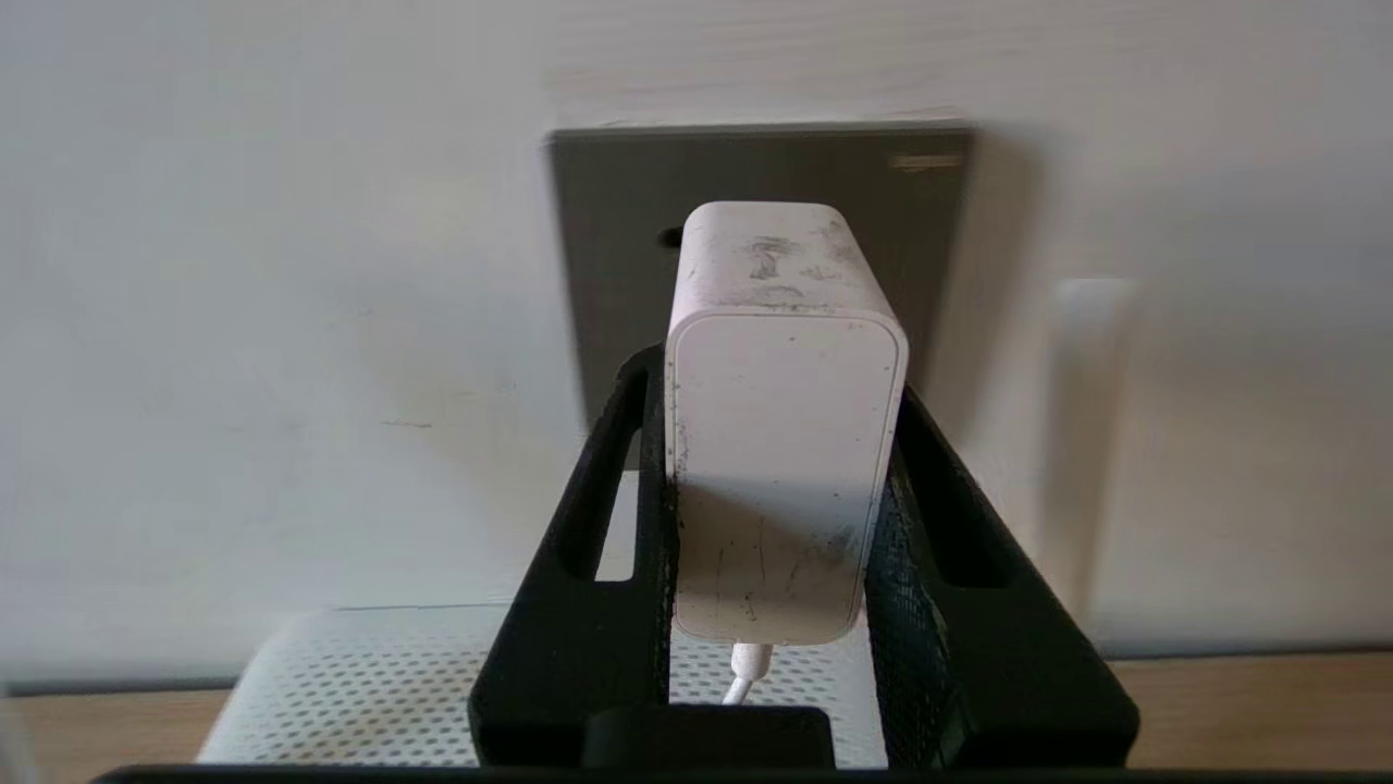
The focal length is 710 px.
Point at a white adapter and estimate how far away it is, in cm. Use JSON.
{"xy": [786, 335], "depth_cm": 8.7}
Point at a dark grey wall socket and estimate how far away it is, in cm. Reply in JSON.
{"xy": [640, 175], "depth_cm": 15.7}
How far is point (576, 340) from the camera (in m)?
0.19
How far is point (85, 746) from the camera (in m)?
0.25
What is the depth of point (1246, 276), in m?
0.19
